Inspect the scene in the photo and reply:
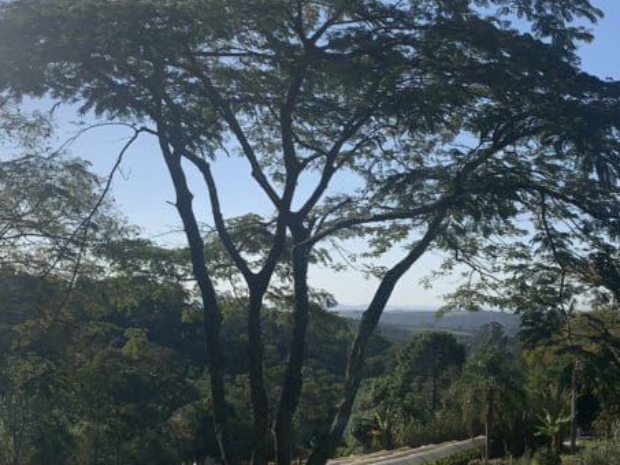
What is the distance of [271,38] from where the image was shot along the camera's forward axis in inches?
630

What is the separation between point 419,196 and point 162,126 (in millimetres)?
3999

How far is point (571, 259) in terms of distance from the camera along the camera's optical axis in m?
15.3

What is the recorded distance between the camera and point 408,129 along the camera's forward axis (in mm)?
16588

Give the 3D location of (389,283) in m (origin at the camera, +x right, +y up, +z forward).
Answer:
(1.48, -0.85, 17.42)

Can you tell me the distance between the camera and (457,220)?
657 inches

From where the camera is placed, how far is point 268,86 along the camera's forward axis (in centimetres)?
1694

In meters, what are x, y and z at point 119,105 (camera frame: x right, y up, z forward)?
(-2.54, 1.86, 16.35)

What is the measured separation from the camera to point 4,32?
15.3 meters

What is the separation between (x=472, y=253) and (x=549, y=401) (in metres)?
44.5

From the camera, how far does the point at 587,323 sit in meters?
16.1

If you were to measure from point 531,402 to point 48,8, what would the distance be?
48.5 meters

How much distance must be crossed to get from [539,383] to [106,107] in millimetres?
38587

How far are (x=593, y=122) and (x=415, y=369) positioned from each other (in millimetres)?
63567

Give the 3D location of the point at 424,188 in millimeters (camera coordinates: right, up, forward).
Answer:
(1950, 713, 16385)

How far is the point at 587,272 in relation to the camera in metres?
15.1

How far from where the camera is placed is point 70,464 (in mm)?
53264
